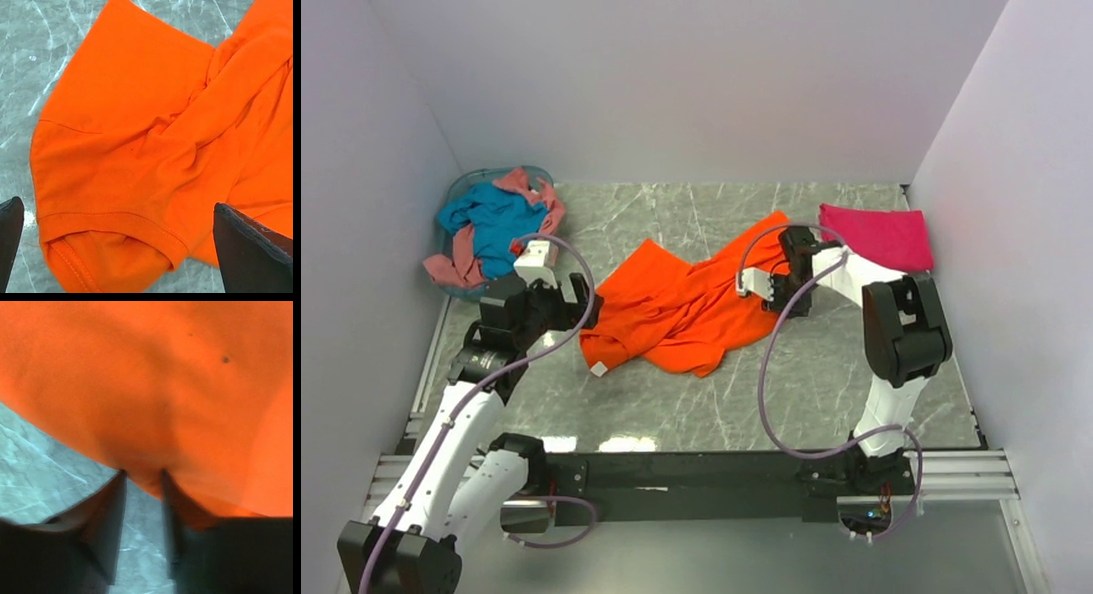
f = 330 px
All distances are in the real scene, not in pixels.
Query: What's the as-the-crow-flies distance from point (134, 64) to point (148, 225)? Reply in plain English.
Result: distance from point (134, 64) to point (148, 225) is roughly 19.1 centimetres
Query: depth of point (3, 291)
Reply in plain English.
Result: The camera sees point (3, 291) at a depth of 12.3 centimetres.
Query: Let me check the distance from point (3, 291) to point (243, 260). Reply in plain English.
Result: The straight-line distance between point (3, 291) and point (243, 260) is 9.1 centimetres.
Query: Is point (243, 260) or is point (148, 225) the farther one from the camera? Reply in plain English.
Result: Of point (243, 260) and point (148, 225), the one with the larger depth is point (148, 225).
Query: Point (191, 276) is how far from the camera? Reply in plain English.
Result: The camera sees point (191, 276) at a depth of 33.3 centimetres.
Query: How far does point (238, 149) lie from the point of view of this shot? Reply in plain English.
Result: From where the picture was taken, point (238, 149) is about 37.6 centimetres away.
Query: depth from camera for point (233, 179)
Reply in plain English.
Result: Relative to the camera, point (233, 179) sits at a depth of 34.7 centimetres.
